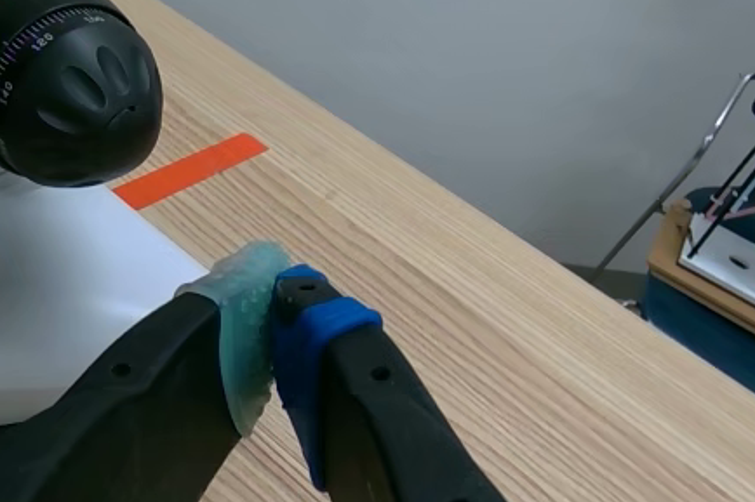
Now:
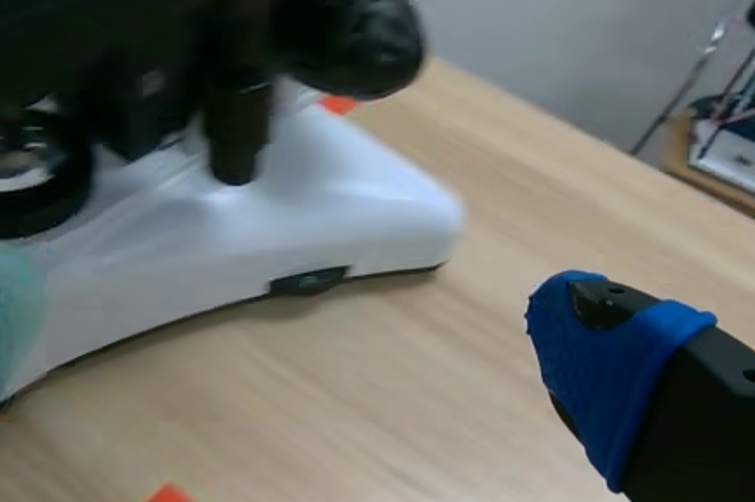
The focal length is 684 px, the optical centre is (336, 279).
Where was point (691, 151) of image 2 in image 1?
[682, 248]
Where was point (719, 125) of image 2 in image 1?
[714, 222]
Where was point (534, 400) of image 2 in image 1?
out of view
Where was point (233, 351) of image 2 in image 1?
out of view
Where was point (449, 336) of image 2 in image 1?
out of view
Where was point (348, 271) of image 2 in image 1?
hidden
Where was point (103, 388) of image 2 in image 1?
out of view
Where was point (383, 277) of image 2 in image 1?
hidden
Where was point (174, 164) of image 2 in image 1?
out of view
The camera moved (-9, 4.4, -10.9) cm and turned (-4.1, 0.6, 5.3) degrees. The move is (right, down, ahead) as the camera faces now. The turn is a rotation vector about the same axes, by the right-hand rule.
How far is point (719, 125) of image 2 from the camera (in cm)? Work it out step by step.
Match in image 1: (714, 222)
Lens distortion: small
Without the rotation = (714, 222) rotated by (4.1, -0.6, -5.3) degrees = (699, 138)
Shift in x = 699 − 719 = -20 px
Pixels from centre = 699 − 336 = 363 px
Depth = (focal length × move right − pixels from centre × move ahead) ÷ shift = (684 × (-9) − 363 × (-10.9)) ÷ (-20) = (-6156 − (-3956.7)) ÷ (-20) = -2199.3 ÷ (-20) = 110.0 cm
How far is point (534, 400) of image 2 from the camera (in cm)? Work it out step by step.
Match in image 1: out of view, so can't triangulate
Depth by eye ≈ 33.1 cm
